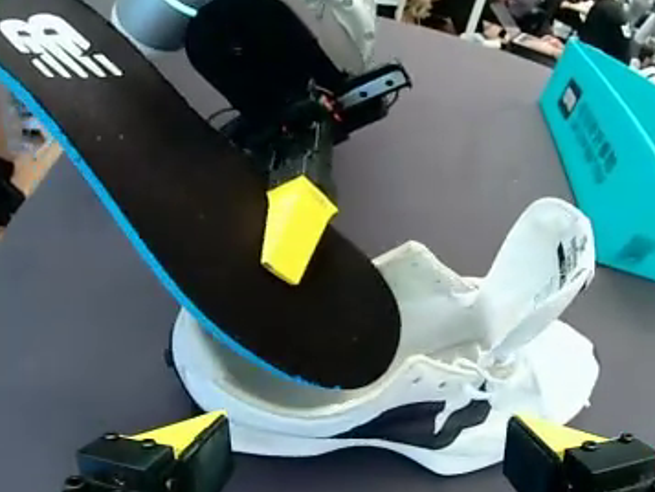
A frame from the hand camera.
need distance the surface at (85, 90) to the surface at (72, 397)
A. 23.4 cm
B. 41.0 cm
A

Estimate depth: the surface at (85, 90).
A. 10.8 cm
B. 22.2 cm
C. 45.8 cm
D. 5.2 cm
A

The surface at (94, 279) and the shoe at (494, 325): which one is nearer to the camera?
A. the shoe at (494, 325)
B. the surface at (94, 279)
A

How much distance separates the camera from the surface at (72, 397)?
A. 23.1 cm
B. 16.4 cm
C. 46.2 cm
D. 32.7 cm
A

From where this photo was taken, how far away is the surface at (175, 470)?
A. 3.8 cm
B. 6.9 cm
B

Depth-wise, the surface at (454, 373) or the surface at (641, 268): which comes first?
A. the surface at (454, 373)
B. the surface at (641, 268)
A

